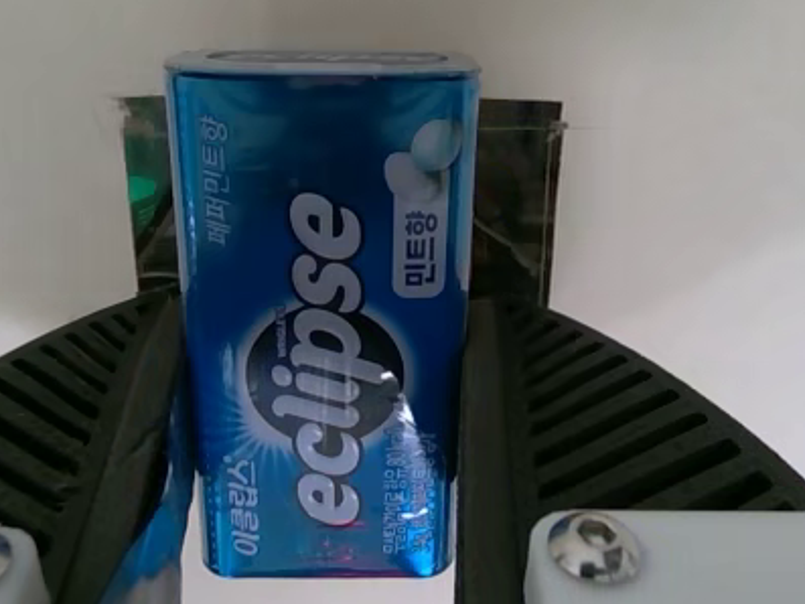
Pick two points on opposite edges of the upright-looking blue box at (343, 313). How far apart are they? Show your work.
True size ≈ 3.8 cm
Opposite edges: (185, 313), (465, 313)
Apparent size = 465 − 185 = 280 px
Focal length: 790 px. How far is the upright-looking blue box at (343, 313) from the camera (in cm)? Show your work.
Distance = focal length × true size ÷ apparent size = 790 × 3.8 ÷ 280 = 10.7 cm
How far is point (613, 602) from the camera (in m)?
0.062
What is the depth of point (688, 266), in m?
0.136
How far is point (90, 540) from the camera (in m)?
0.075
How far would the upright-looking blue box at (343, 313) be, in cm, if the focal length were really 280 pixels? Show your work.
Distance = focal length × true size ÷ apparent size = 280 × 3.8 ÷ 280 = 3.8 cm
